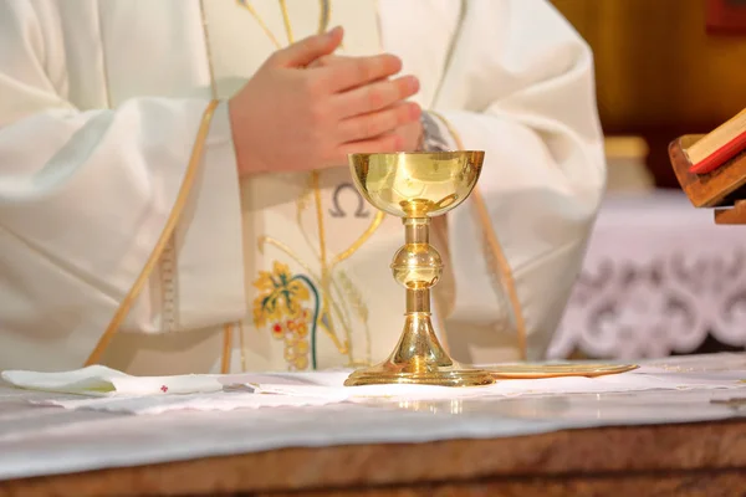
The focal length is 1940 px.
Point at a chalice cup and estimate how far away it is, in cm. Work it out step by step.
Location: (417, 257)
Edges: (414, 153), (419, 382)
Apparent size = sqrt((419 - 414)^2 + (382 - 153)^2) = 229 px
Physical size ≈ 19.8 cm
Distance from the camera = focal length * physical size / apparent size = 1940 * 19.8 / 229 = 167.7 cm
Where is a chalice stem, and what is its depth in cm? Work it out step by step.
Location: (419, 310)
Edges: (415, 218), (422, 372)
Apparent size = sqrt((422 - 415)^2 + (372 - 218)^2) = 154 px
Physical size ≈ 13.5 cm
Distance from the camera = focal length * physical size / apparent size = 1940 * 13.5 / 154 = 170.1 cm
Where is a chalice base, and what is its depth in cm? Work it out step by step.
Location: (419, 362)
Edges: (352, 373), (491, 374)
Apparent size = sqrt((491 - 352)^2 + (374 - 373)^2) = 139 px
Physical size ≈ 12.1 cm
Distance from the camera = focal length * physical size / apparent size = 1940 * 12.1 / 139 = 168.9 cm
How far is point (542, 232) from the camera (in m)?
2.20
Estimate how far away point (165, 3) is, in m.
2.22
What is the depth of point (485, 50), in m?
2.32
